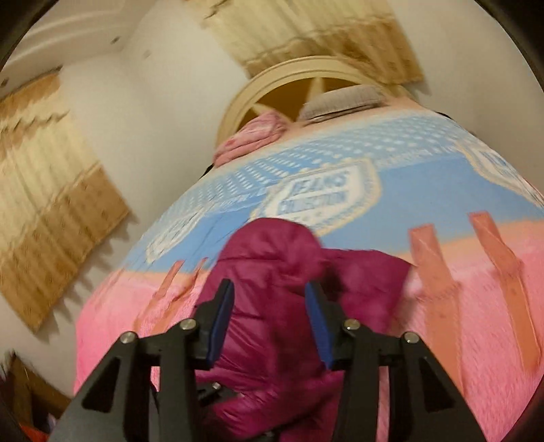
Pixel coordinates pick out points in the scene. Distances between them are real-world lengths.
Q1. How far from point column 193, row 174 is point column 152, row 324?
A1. 7.5 ft

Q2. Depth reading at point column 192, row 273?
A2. 1.6 ft

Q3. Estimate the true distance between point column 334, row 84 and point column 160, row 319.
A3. 5.9 ft

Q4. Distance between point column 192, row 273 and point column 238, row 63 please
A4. 6.0 ft

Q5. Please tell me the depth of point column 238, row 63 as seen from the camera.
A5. 4.5 ft

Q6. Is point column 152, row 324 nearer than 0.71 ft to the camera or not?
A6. No

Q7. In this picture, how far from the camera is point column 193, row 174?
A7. 7.8 ft

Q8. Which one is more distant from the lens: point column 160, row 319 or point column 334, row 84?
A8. Point column 334, row 84

